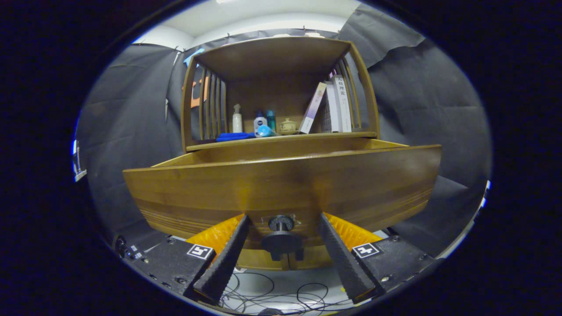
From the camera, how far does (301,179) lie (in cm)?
12.5

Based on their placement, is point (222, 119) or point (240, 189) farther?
point (222, 119)

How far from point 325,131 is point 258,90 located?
406 mm

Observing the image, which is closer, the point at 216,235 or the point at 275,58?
the point at 216,235

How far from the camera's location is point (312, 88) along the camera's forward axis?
2.040 ft

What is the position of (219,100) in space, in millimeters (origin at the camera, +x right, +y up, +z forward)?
(-295, 307, 531)

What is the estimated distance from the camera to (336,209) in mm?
137

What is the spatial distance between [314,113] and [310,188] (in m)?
0.426

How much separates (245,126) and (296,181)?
0.621 m

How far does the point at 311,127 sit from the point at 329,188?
588 mm

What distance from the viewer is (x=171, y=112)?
2.737 feet

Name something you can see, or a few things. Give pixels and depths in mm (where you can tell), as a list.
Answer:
- blue cloth (235, 137): 529 mm
- blue tube (266, 131): 350 mm
- countertop (333, 135): 337 mm
- white spray bottle (236, 120): 610 mm
- wooden drawer (281, 184): 126 mm
- dark round knob (281, 240)

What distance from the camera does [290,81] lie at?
61.2 centimetres

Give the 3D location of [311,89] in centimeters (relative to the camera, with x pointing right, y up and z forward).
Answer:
(13.5, 41.3, 62.3)

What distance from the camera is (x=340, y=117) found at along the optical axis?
474mm

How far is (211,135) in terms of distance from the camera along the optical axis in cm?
50.6

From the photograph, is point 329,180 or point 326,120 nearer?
point 329,180

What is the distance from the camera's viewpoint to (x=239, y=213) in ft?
0.444
